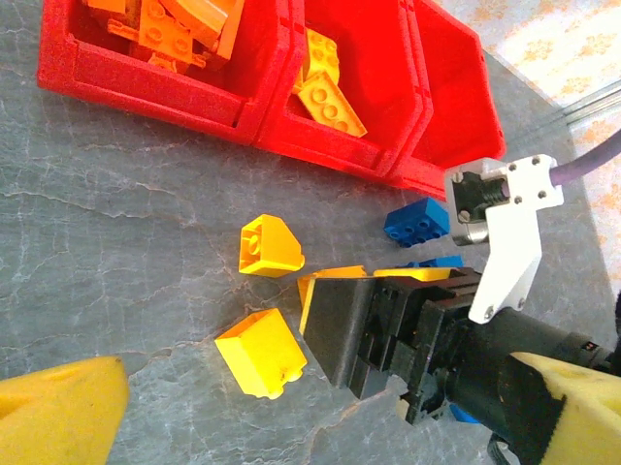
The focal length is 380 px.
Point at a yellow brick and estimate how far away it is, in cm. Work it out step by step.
Position in the image: (259, 349)
Endpoints: (233, 373), (294, 338)
Size in the image = √((294 - 233)² + (373 - 338)²) = 70 px
Physical size ≈ 4.1 cm
Depth = focal length · physical size / size in the image = 380 · 4.1 / 70 = 22.3 cm
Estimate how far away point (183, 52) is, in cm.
23.0
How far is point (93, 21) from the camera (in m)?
0.23
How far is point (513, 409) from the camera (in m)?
0.09
